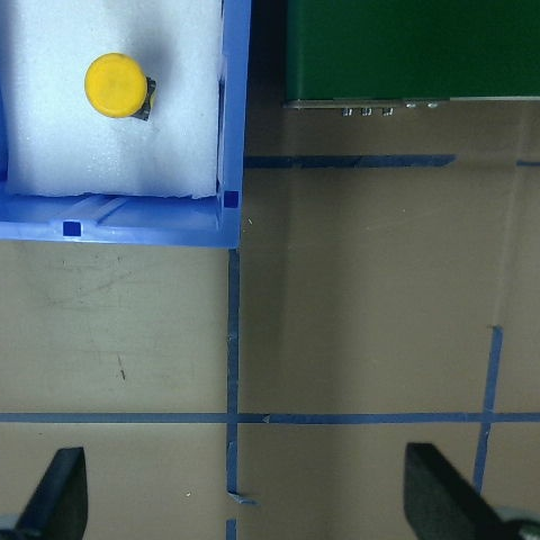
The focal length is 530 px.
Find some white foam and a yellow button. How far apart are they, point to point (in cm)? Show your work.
White foam: at (66, 151), depth ≈ 41.9 cm
Yellow button: at (116, 84), depth ≈ 32.5 cm
Offset in the image plane ≈ 5.9 cm
Depth offset = 41.9 - 32.5 = 9.4 cm
Distance = sqrt(offset in the image plane^2 + depth offset^2) = sqrt(5.9^2 + 9.4^2) = 11.1 cm
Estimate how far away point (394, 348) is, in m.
0.49
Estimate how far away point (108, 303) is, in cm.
48.4
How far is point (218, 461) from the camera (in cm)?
52.7
